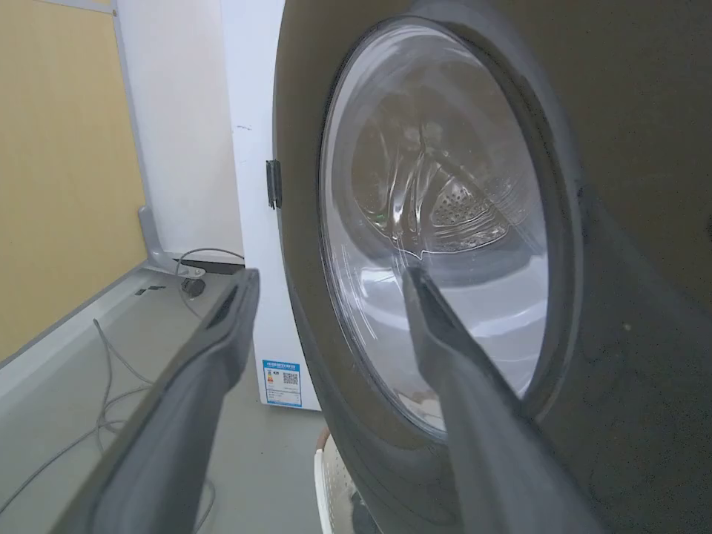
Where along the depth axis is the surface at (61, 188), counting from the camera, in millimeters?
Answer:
801 mm.
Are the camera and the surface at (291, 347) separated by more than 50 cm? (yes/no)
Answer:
Yes.
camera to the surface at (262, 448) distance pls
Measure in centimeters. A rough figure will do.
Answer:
66 cm.
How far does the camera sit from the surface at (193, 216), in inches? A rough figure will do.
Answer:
44 in.
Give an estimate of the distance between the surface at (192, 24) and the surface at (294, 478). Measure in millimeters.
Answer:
1045 mm.
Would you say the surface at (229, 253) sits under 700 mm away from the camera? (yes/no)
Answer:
No.
